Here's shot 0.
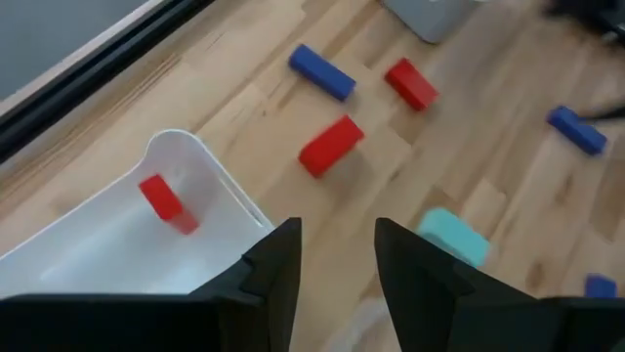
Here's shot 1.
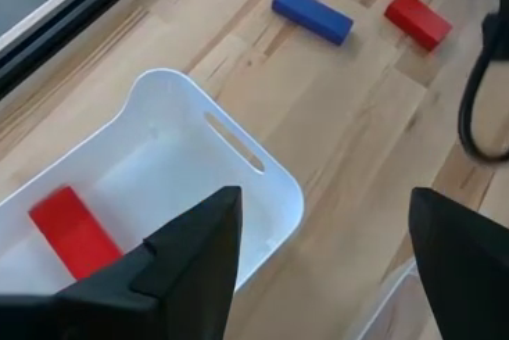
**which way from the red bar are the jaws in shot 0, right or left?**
right

